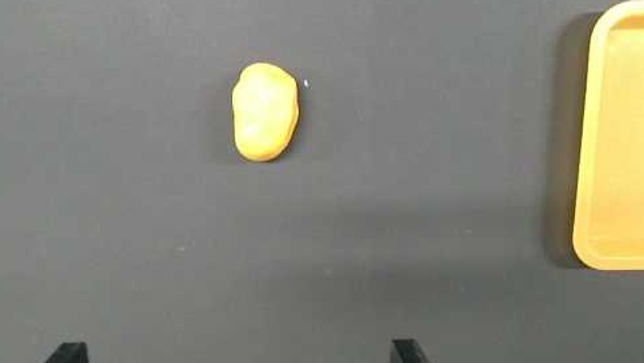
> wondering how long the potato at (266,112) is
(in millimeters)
92 millimeters.
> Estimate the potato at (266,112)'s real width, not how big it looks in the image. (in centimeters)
6.2 centimeters.
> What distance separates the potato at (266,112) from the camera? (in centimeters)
47.4 centimeters.
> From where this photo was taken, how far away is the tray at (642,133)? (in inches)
20.3 inches.
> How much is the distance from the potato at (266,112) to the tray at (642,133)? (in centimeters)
38.2 centimeters.
